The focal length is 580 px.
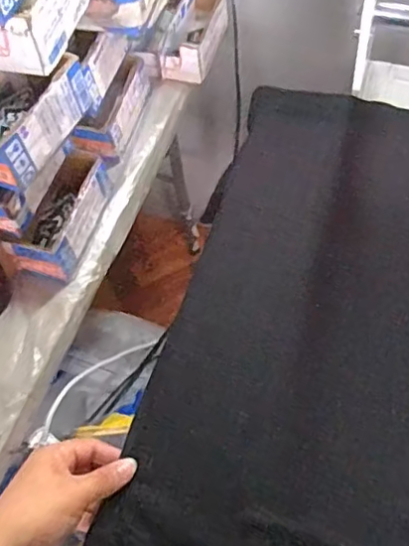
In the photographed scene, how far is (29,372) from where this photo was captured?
2.422 ft

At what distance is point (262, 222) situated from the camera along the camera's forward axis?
643 millimetres

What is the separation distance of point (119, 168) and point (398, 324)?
0.479 m

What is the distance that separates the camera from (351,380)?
22.45 inches

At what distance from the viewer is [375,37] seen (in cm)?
91.4

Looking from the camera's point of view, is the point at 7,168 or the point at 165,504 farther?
the point at 7,168

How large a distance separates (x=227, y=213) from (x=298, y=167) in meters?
0.101

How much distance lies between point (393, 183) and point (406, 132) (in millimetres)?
88

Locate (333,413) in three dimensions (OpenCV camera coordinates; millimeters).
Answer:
(120, 128, 564)

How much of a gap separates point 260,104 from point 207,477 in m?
0.467

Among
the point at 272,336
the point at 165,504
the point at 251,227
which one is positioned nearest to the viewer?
the point at 165,504

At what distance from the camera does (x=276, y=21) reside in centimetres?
95.7

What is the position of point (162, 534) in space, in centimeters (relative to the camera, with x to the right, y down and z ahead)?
(-3.5, 21.4, 52.1)

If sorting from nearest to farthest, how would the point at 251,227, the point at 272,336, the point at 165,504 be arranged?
the point at 165,504, the point at 272,336, the point at 251,227

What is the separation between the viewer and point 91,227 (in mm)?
815

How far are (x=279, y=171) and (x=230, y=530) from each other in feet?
1.216

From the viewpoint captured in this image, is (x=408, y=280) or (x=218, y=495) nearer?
(x=218, y=495)

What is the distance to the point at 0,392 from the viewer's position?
73.6 cm

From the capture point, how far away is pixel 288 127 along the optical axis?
700mm

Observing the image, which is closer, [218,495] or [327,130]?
[218,495]

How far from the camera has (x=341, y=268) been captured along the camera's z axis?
2.000 ft

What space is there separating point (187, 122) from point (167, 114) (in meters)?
0.328

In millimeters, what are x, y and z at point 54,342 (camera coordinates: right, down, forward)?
(-191, 86, 764)
